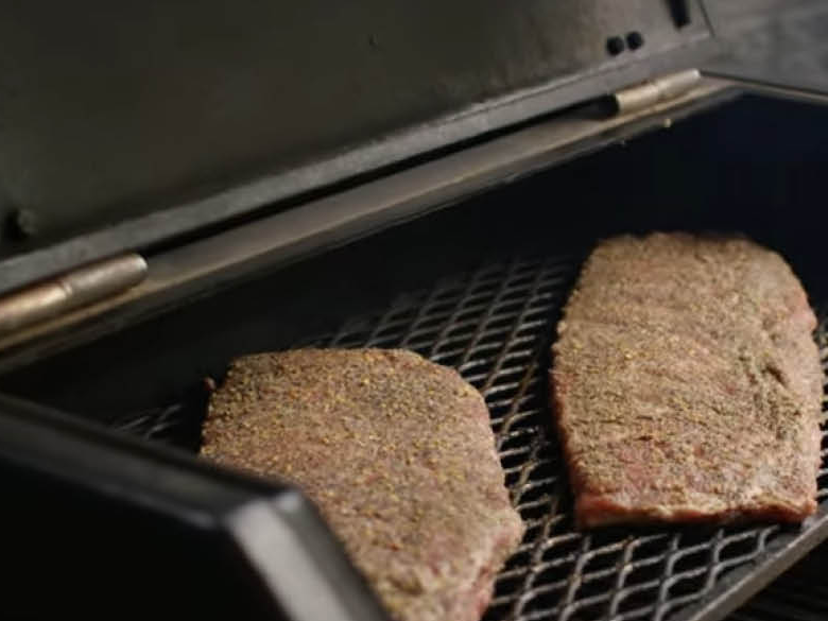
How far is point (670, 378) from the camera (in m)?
1.146
